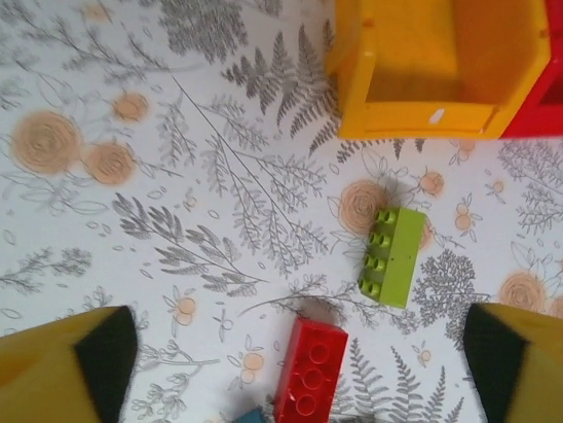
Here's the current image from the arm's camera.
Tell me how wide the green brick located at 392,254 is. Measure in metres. Maybe 0.036 m.
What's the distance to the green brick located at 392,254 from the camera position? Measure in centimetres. Roughly 25.8 cm from the viewpoint.
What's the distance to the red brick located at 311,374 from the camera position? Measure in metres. Depth: 0.251 m.
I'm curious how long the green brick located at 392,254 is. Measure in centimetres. It's 6.2 cm long.
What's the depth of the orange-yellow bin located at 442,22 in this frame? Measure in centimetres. Close to 31.5 cm.
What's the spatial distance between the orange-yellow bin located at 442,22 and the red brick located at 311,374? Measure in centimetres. Around 27.6 cm.
